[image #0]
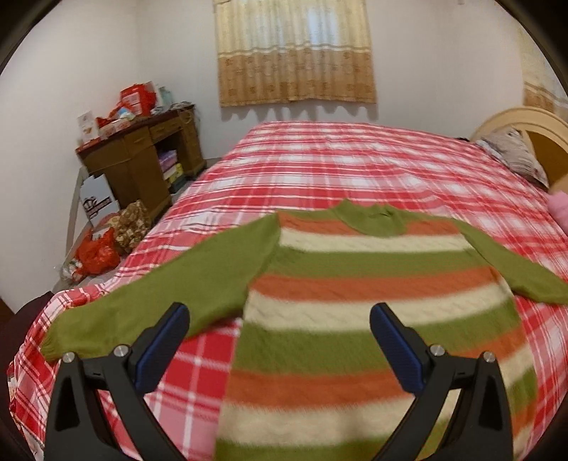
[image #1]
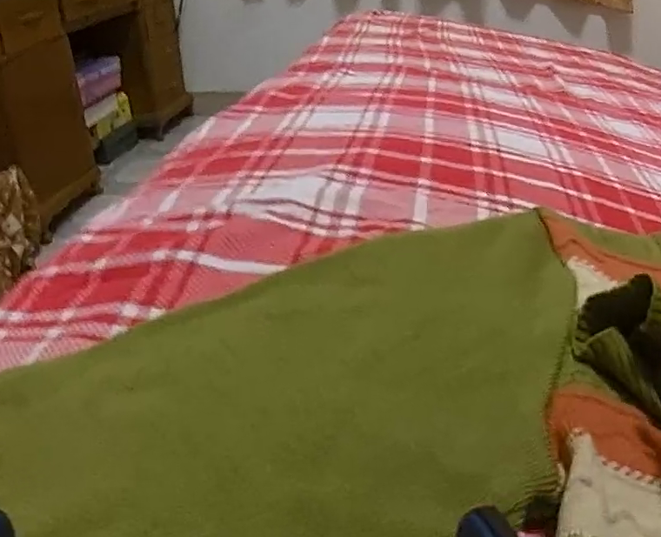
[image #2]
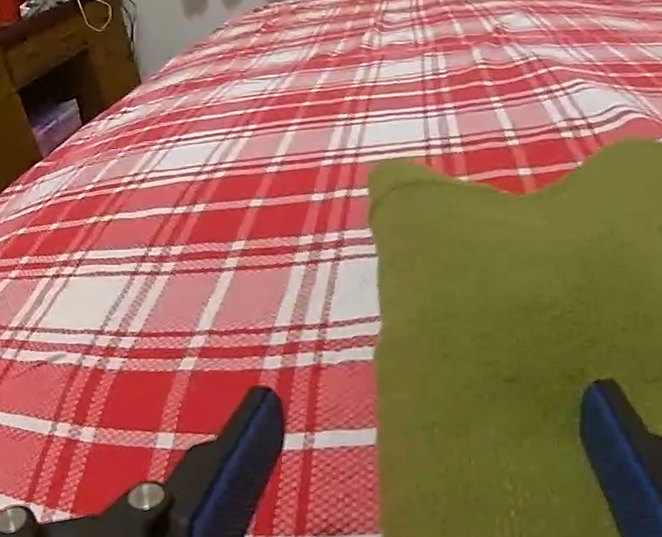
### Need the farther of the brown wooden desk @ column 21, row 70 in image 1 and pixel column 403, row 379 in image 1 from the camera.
the brown wooden desk @ column 21, row 70 in image 1

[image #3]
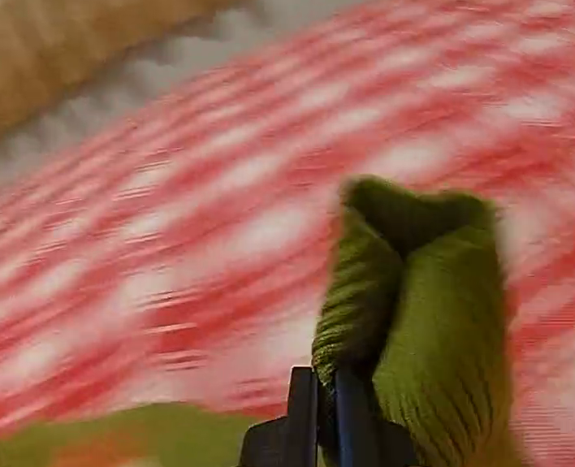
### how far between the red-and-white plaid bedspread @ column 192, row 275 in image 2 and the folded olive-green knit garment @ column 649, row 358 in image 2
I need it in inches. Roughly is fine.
9 inches

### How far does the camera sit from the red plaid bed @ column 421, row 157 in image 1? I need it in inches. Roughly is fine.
15 inches

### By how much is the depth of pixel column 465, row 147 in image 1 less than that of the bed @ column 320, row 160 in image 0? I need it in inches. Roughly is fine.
8 inches

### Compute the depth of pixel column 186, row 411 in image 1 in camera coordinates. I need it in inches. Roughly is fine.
7 inches

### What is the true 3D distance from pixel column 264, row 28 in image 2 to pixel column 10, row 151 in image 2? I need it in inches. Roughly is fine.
39 inches

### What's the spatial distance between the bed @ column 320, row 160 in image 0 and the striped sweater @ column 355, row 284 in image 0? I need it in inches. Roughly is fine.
18 inches

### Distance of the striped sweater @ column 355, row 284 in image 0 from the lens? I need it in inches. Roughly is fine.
10 inches

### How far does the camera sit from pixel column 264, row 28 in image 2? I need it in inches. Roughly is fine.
35 inches

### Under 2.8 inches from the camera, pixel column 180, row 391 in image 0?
no

